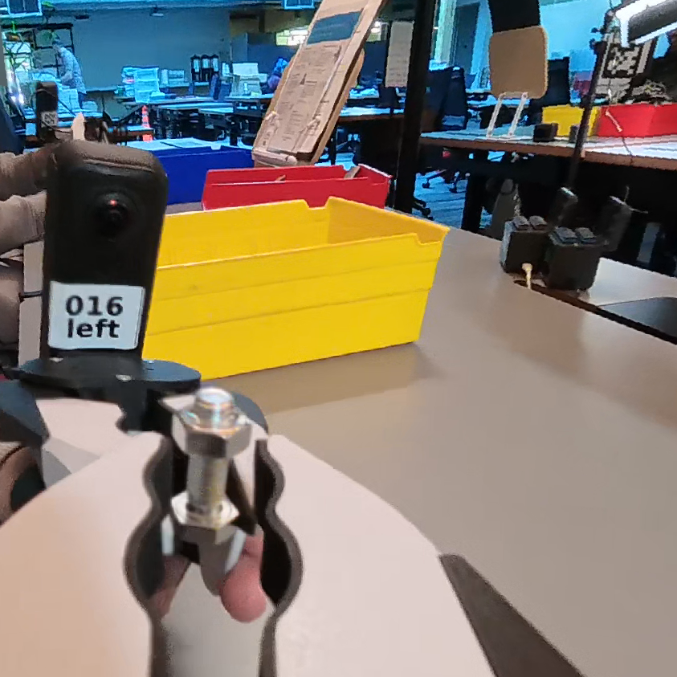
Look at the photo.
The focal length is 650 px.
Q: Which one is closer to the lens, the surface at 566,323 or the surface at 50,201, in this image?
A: The surface at 50,201
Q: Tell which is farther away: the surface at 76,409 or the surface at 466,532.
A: The surface at 466,532
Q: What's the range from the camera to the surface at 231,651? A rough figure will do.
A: Around 26 cm
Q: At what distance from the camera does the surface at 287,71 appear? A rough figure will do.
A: Around 161 cm
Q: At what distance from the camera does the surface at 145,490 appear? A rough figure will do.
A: Around 10 cm
